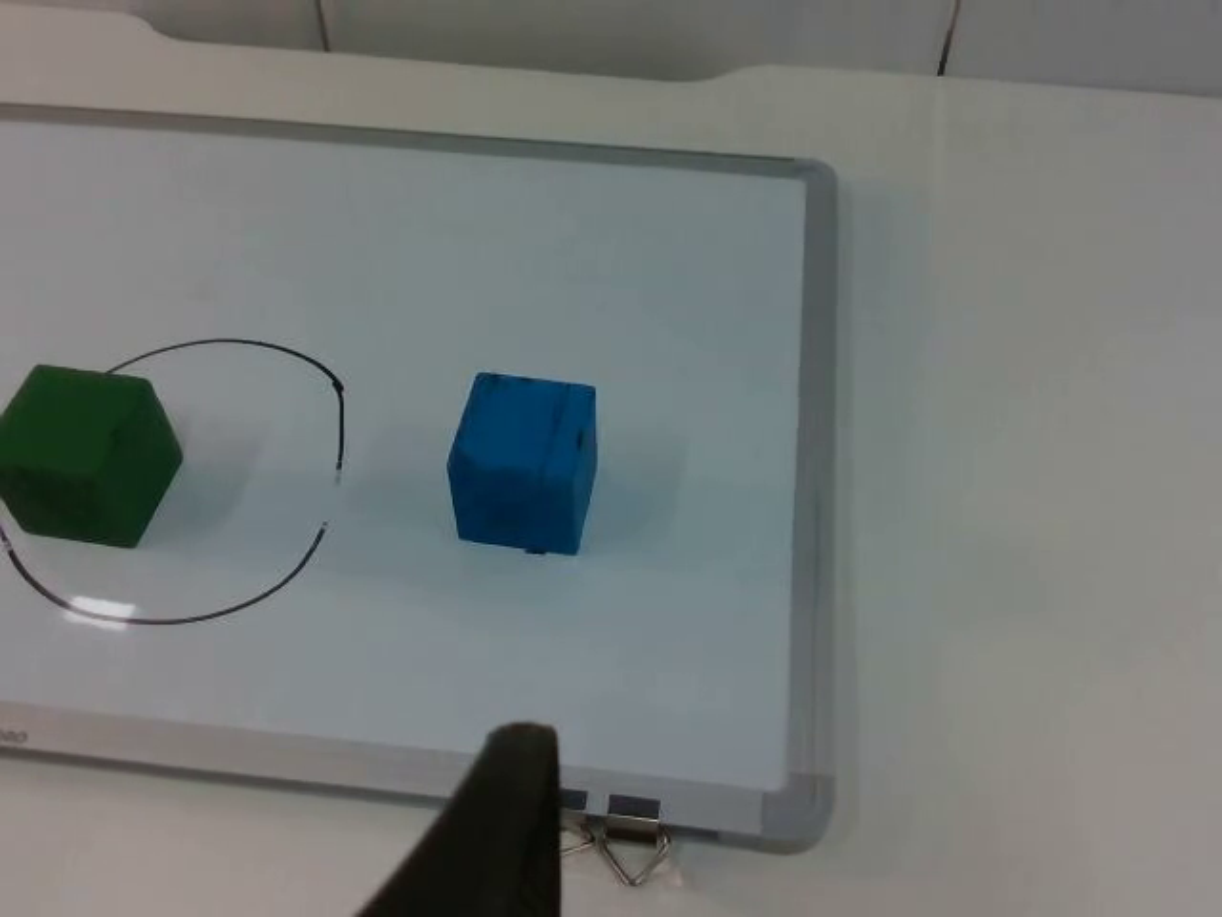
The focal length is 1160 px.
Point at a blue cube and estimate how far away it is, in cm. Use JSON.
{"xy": [526, 461], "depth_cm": 43.2}
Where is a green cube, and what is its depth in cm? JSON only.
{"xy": [86, 457], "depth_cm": 43.5}
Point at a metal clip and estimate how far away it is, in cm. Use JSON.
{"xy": [631, 845], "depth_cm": 39.5}
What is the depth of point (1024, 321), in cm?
56.2
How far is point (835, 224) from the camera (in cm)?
60.3
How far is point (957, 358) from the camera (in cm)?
54.6
